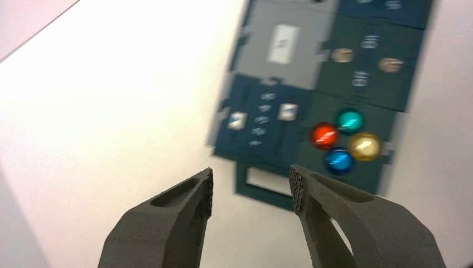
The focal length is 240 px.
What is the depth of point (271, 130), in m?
0.29
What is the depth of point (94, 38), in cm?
43.8
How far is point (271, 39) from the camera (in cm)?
30.0
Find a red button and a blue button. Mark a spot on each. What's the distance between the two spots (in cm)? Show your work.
Red button: at (324, 132), depth ≈ 27.4 cm
Blue button: at (339, 158), depth ≈ 26.9 cm
Offset across the image ≈ 3.3 cm
Depth offset = 27.4 - 26.9 = 0.5 cm
Distance = √(offset across the image² + depth offset²) = √(3.3² + 0.5²) = 3.3 cm
